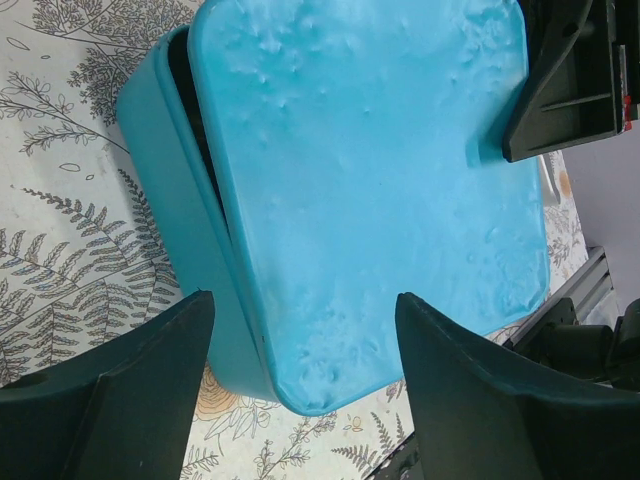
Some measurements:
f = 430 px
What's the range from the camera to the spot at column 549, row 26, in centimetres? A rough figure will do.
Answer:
25
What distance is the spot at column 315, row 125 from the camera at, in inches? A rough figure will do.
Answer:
7
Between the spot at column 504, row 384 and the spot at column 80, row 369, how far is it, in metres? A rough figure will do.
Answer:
0.08
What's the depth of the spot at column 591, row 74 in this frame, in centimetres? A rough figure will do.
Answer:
25
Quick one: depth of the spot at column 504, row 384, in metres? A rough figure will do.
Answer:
0.07
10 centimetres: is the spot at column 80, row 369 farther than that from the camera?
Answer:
no
